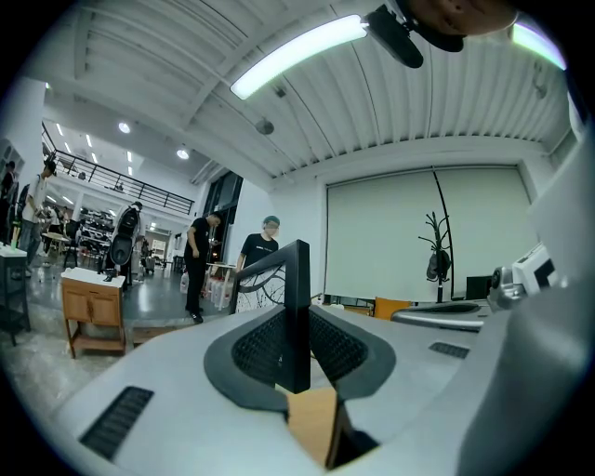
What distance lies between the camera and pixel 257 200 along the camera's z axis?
3088 millimetres

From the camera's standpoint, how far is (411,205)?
1.62 metres

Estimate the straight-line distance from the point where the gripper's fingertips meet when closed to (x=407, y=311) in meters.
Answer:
0.11

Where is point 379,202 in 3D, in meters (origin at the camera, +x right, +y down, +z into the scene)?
(1.226, -0.531, 1.886)

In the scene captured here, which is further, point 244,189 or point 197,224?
point 244,189

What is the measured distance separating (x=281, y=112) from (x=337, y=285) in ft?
8.02

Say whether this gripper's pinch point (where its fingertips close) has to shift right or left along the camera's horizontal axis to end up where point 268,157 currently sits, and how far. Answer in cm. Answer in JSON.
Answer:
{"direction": "left", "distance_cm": 50.5}

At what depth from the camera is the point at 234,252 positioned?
10.312 feet

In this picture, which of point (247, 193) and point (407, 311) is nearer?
point (407, 311)

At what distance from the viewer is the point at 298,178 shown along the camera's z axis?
2.44 m

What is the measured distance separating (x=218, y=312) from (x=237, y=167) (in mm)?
2408

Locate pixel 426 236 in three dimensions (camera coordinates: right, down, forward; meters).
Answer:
(1.665, -0.017, 1.446)

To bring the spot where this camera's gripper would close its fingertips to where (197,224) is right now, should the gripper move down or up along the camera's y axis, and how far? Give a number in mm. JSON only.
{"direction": "up", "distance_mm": 238}

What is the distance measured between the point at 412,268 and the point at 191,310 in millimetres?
3012

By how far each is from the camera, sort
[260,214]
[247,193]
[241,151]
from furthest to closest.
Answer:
[247,193] > [260,214] > [241,151]

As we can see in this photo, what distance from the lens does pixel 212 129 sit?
156.5cm

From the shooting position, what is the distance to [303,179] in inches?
97.19

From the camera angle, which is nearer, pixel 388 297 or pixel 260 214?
pixel 388 297

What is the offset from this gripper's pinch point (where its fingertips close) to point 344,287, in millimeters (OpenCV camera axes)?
(674, 665, 1801)

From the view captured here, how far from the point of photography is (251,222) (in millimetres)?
3043

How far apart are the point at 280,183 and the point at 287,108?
147.8 cm

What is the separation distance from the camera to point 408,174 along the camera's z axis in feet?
5.56

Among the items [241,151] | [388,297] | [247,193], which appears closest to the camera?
[388,297]

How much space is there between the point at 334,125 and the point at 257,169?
5.146 feet

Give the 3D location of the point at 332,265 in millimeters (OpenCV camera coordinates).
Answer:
(537, 419, 2087)

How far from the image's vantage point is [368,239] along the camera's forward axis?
1876 mm

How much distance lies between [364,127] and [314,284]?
2278 millimetres
